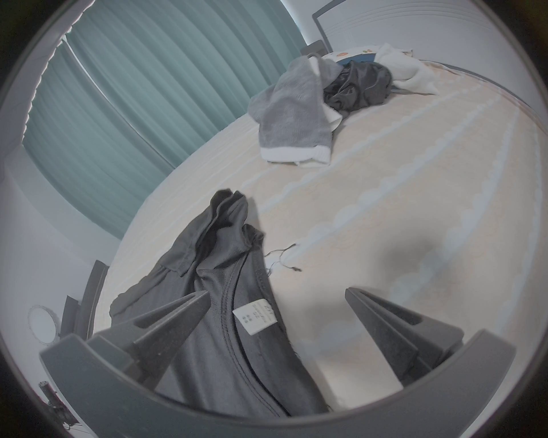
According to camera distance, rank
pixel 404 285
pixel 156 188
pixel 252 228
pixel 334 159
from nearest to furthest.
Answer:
pixel 404 285 → pixel 252 228 → pixel 334 159 → pixel 156 188

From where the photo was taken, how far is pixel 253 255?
141 mm

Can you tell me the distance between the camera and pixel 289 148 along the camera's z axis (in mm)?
204

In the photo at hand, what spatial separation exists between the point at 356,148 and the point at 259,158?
0.590 feet

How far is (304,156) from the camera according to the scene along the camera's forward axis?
0.626ft

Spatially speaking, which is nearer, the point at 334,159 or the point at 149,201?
the point at 334,159

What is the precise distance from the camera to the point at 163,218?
403 millimetres

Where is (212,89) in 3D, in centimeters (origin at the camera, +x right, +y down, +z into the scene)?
(-51.5, -108.4, 93.5)

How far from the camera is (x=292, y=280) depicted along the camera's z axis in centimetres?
11.8

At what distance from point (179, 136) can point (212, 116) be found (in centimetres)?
36.5

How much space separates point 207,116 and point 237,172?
1229mm

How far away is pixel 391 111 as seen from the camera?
0.182 meters

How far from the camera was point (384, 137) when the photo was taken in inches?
6.18

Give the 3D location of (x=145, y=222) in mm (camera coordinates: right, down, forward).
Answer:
(-586, 18, 544)

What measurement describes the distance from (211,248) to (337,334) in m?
0.153

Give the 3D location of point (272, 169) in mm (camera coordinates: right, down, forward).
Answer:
(-3, -80, 235)

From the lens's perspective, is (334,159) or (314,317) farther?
(334,159)

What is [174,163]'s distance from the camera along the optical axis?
125.8 cm

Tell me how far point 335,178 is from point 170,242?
1.076ft

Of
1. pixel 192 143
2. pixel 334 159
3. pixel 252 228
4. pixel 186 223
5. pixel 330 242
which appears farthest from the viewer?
pixel 192 143

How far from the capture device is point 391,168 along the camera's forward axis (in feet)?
0.422

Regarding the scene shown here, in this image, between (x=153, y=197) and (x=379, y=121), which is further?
(x=153, y=197)

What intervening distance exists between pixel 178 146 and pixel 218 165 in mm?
1200
